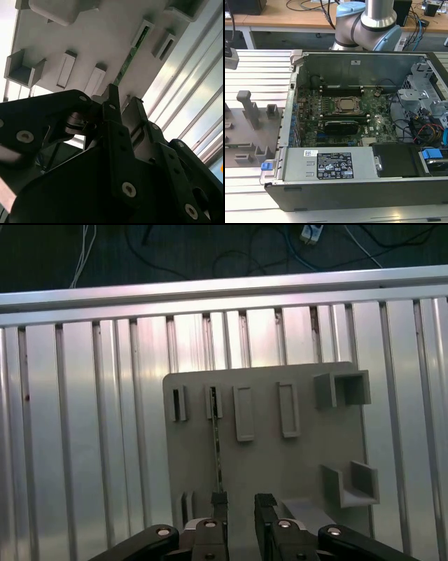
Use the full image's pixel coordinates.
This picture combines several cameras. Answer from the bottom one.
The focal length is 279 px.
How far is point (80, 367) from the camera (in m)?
0.295
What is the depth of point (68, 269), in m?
1.122
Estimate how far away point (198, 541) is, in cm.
9.8
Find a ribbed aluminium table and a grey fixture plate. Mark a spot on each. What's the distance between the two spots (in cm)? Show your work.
Ribbed aluminium table: pixel (85, 435), depth ≈ 29.2 cm
Grey fixture plate: pixel (266, 470), depth ≈ 29.0 cm
Gap across the image ≈ 19.5 cm
Depth gap = 29.2 − 29.0 = 0.2 cm
Total distance = √(gap across the image² + depth gap²) = √(19.5² + 0.2²) = 19.5 cm
